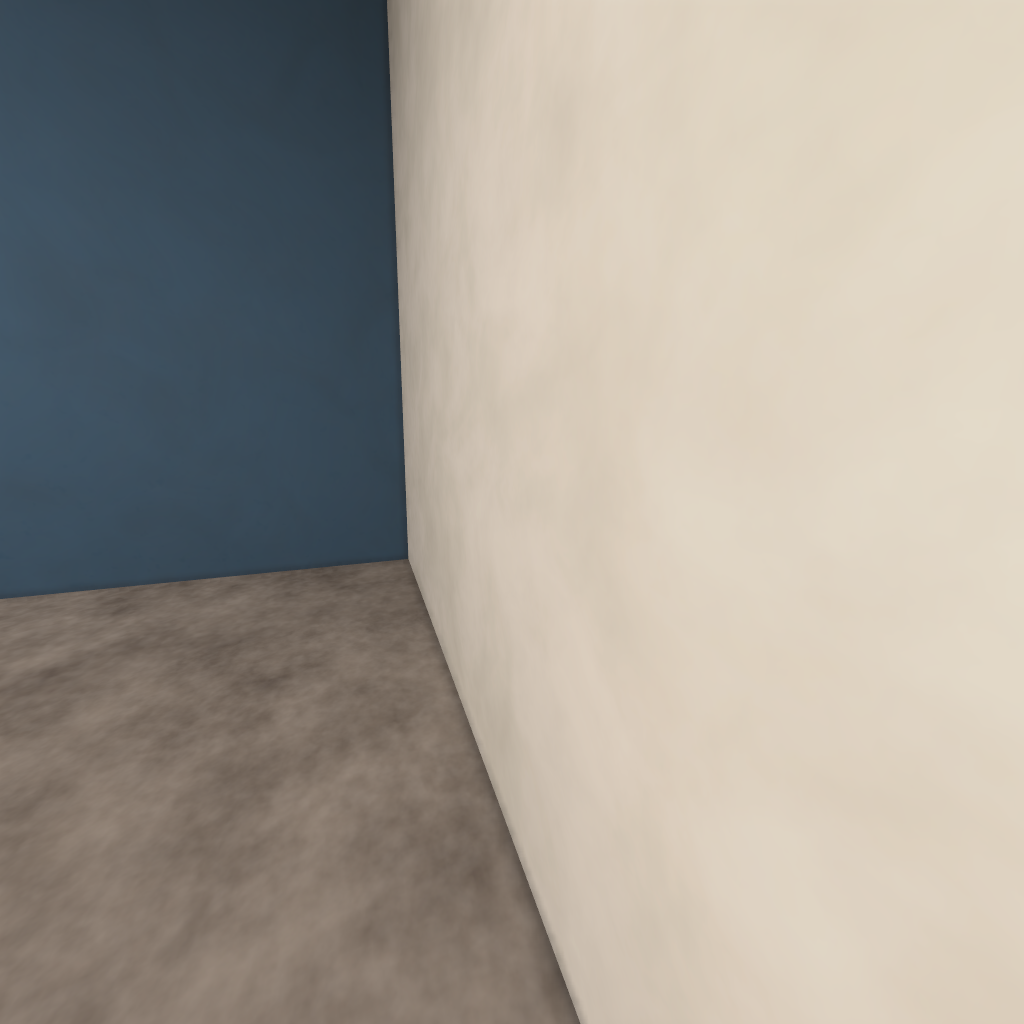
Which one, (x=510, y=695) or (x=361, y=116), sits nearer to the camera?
(x=510, y=695)

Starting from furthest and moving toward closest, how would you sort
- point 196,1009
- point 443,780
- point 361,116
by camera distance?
point 361,116
point 443,780
point 196,1009

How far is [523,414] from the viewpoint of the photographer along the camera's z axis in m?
0.700

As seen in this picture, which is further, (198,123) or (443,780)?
(198,123)

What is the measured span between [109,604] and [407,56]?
2489mm

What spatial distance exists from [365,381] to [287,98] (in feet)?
3.914

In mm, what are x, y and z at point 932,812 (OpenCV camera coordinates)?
(215, 153, 218)

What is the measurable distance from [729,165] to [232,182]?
2381mm

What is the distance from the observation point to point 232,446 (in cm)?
208.4

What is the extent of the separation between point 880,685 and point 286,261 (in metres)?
2.494

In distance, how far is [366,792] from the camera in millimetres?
1010

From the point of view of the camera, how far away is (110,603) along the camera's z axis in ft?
6.230

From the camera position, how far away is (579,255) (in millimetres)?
504

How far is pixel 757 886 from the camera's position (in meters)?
0.322

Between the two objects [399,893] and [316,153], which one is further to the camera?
[316,153]

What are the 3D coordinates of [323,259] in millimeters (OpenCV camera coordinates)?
(-898, -1203, 2032)

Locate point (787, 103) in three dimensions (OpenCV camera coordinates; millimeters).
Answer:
(170, -253, 264)

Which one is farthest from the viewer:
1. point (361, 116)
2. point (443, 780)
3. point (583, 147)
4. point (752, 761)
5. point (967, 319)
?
point (361, 116)

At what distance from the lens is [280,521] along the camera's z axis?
223.7cm

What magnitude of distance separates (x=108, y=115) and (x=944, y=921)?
2919 millimetres

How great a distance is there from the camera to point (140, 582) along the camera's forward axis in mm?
2086

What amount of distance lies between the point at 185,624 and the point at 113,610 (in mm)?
400

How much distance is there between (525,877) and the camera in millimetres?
837
